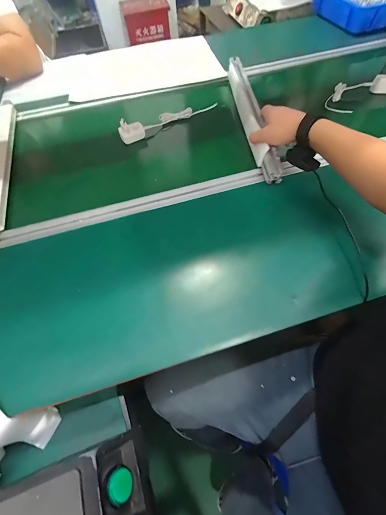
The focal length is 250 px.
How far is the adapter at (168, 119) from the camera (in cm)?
65.8
